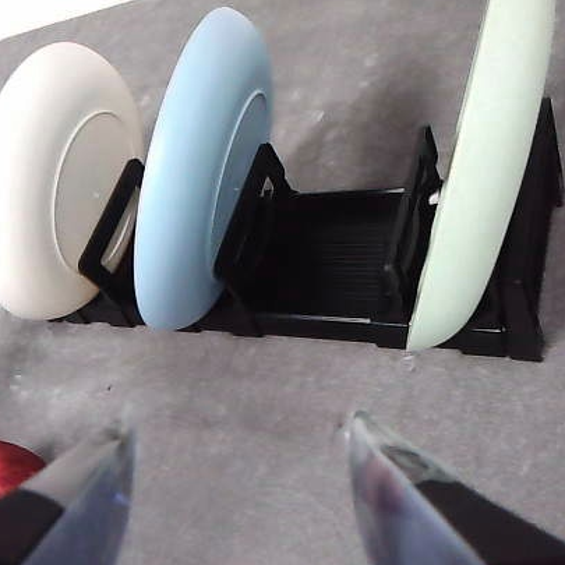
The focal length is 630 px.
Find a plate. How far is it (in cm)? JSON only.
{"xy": [63, 130], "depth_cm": 41.1}
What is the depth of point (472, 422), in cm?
34.2
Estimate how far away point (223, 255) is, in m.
0.388
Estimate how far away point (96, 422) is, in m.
0.470
